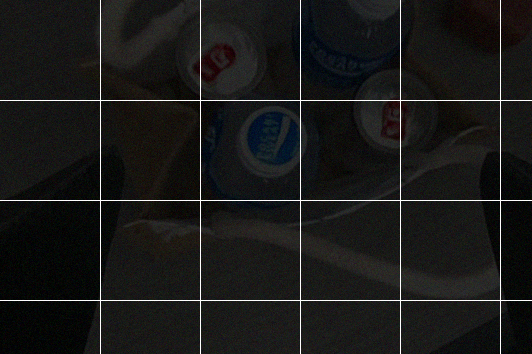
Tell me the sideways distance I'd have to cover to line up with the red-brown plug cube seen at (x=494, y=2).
I'd say 141 millimeters right.

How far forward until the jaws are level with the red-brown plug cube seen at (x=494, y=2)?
Roughly 266 millimeters.

